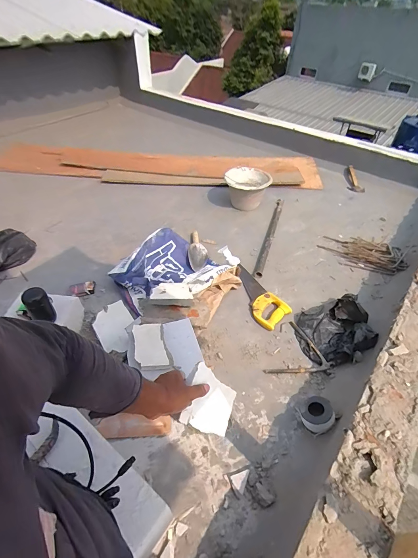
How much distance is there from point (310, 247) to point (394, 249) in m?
0.36

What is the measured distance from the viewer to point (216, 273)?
3.548 feet

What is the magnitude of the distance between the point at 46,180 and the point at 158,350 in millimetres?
1478

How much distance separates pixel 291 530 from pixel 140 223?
136.4 centimetres

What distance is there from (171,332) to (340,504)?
55.0cm

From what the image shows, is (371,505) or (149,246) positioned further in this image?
(149,246)

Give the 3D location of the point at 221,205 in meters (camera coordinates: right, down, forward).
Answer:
(0.072, -0.410, 1.625)

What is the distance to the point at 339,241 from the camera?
1.41 m

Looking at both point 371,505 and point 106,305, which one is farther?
point 106,305

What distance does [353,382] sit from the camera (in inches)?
33.96

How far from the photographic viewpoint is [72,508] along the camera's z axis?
29.4 centimetres

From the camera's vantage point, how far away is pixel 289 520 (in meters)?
0.65

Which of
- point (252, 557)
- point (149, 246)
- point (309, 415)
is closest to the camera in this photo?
point (252, 557)

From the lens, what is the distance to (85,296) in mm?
1132

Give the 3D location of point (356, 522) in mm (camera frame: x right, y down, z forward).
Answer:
(273, 451, 537)

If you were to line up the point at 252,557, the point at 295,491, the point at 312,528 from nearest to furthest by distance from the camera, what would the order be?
the point at 312,528
the point at 252,557
the point at 295,491

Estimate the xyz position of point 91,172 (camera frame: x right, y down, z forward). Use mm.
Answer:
(-736, -671, 1823)

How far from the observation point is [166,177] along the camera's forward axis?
70.70 inches

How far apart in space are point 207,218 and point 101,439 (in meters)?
1.16

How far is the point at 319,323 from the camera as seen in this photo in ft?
3.38

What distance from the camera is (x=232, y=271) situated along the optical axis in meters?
1.12

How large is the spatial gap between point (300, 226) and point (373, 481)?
3.802ft

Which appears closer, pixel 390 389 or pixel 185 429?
pixel 390 389
